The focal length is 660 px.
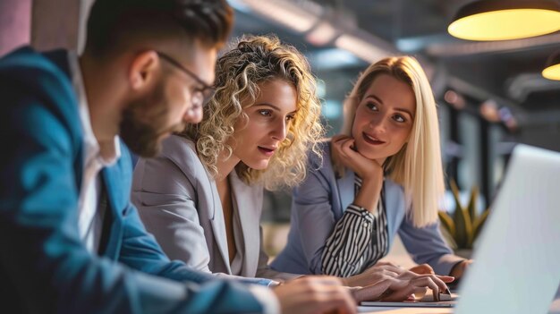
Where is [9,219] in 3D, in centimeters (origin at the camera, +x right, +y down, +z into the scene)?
(-36, 8, 87)

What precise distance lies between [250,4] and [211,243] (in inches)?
143

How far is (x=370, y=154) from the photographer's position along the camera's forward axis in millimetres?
2541

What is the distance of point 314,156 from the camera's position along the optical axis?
102 inches

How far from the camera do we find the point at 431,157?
2.54m

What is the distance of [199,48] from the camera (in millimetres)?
1104

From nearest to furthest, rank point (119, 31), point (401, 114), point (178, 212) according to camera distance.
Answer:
1. point (119, 31)
2. point (178, 212)
3. point (401, 114)

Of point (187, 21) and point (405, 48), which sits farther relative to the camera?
point (405, 48)

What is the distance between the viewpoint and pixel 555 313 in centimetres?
177

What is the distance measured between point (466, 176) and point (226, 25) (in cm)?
1370

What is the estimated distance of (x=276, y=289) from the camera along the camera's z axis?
1.04 m

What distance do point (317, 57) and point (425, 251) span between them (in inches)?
314

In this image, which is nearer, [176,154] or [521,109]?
[176,154]

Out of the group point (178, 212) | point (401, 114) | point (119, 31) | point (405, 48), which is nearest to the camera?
point (119, 31)

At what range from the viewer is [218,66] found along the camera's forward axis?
220 centimetres

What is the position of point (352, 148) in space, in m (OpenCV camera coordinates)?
(0.29, -0.03, 2.59)

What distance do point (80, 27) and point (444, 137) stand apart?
382 inches

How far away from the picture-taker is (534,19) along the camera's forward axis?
2877 millimetres

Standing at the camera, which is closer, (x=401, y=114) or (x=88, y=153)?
(x=88, y=153)

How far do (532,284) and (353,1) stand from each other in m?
7.14

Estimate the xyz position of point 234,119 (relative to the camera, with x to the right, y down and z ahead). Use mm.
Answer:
(-146, -121, 2131)

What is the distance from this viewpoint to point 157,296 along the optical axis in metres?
0.90

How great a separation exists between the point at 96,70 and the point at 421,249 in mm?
1896
